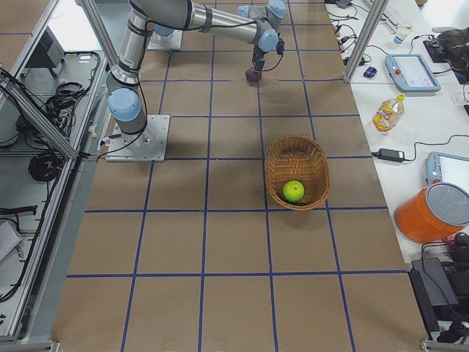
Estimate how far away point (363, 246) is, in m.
0.985
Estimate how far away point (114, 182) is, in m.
1.122
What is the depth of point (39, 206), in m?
1.779
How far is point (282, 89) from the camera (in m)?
1.404
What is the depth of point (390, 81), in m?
1.514
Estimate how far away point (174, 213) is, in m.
1.057
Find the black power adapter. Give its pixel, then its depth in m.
(382, 153), 1.260 m
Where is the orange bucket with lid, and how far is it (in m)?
(437, 212), 0.915 m
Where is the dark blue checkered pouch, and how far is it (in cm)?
(370, 72), 152.7 cm
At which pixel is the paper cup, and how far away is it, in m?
(402, 31), 1.626 m
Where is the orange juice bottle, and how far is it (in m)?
(388, 113), 1.261 m
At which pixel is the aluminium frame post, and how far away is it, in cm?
(376, 14), 110.2 cm
